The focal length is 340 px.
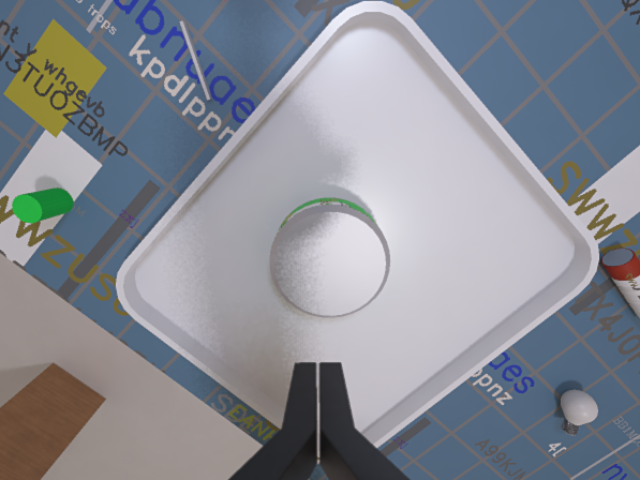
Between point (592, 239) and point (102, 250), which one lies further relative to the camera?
point (102, 250)

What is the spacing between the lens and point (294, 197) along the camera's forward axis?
0.254 metres

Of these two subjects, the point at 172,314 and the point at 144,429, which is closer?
the point at 172,314

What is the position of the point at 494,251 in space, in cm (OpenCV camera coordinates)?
(13.8, 0.9, 26.7)

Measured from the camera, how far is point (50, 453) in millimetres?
1159

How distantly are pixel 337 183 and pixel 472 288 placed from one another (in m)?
0.141

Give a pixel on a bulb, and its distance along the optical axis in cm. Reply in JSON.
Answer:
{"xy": [577, 410], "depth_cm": 28.9}

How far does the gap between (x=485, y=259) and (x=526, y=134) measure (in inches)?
3.84

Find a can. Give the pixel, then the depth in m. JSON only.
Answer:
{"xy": [329, 258], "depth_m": 0.231}

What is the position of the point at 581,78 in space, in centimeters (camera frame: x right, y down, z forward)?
(18.1, -11.2, 23.2)

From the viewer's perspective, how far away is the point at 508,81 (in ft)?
0.764

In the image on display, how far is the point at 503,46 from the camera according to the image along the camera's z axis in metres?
0.226

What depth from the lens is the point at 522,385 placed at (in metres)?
0.308

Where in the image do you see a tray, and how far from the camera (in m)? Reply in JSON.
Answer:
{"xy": [428, 204], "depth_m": 0.255}

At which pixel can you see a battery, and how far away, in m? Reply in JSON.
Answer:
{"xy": [635, 285], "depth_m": 0.257}

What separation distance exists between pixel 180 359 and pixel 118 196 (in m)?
0.149

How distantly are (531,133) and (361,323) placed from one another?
19.3cm

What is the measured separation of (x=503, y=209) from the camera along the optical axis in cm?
25.7

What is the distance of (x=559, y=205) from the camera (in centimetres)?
23.8

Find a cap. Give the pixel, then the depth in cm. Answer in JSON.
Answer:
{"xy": [42, 205], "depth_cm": 22.9}

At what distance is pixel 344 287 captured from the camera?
23.8 centimetres

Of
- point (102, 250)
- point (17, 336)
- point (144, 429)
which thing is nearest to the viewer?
point (102, 250)
